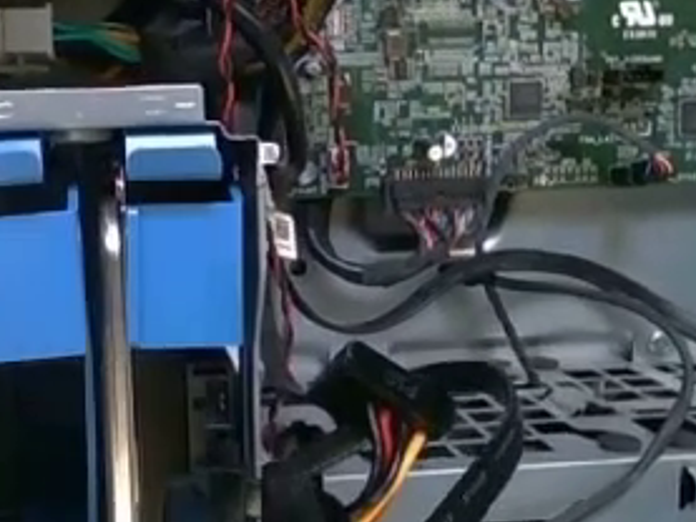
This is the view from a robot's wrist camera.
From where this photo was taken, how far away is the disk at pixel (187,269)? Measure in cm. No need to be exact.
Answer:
18 centimeters.
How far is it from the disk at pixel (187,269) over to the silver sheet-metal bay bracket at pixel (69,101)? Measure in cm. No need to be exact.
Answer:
4 centimeters.
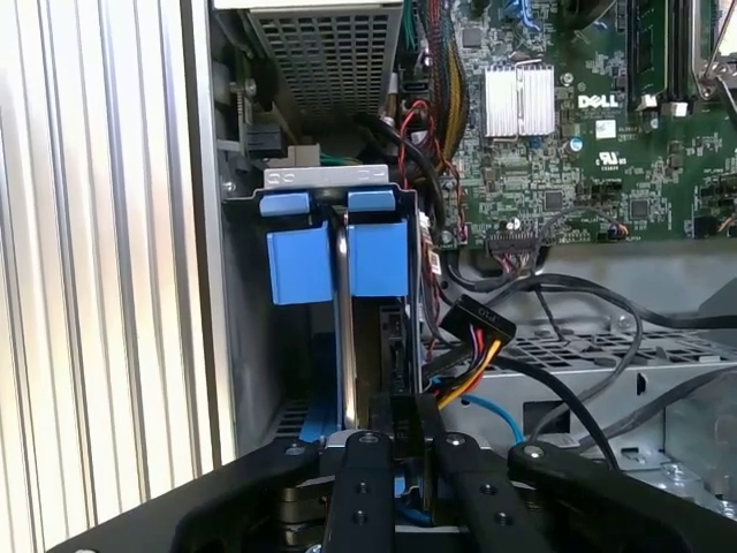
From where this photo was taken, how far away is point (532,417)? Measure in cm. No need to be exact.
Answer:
23 centimeters.
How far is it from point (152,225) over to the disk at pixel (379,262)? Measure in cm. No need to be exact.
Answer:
22 centimeters.
